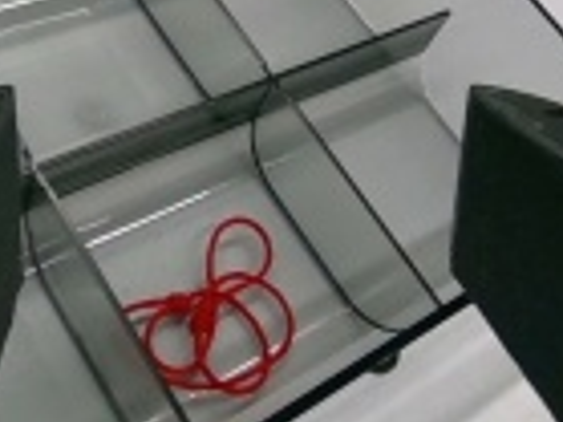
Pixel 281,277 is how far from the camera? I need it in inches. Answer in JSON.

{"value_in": 7.7}

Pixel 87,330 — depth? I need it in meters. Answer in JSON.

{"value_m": 0.163}

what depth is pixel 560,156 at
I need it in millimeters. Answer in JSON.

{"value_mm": 89}

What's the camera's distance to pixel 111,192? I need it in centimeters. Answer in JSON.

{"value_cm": 18.7}

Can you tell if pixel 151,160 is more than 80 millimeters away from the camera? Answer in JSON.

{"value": true}

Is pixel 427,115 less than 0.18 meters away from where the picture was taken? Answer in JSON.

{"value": false}

